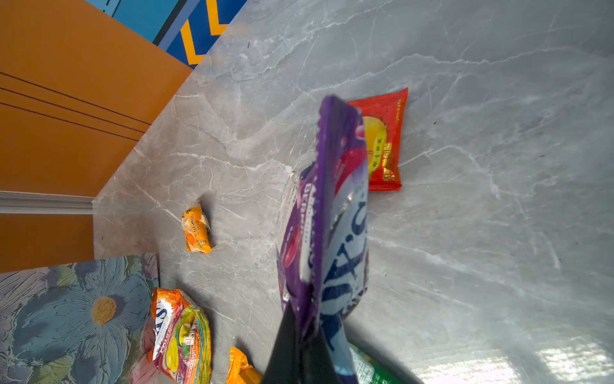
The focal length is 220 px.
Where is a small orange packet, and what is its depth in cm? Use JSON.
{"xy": [195, 224], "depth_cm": 36.6}
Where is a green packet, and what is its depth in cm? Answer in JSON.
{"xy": [374, 370], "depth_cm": 20.5}
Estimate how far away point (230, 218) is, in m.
0.36
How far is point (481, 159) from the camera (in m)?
0.20
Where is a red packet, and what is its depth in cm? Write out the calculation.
Location: (382, 108)
Endpoints: (377, 96), (399, 189)
Size in the image = sqrt((399 - 377)^2 + (189 - 96)^2) = 96 px
Real size: about 10.3 cm
Distance = focal length * real size / size in the image = 220 * 10.3 / 96 = 23.6 cm
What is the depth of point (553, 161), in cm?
17.3
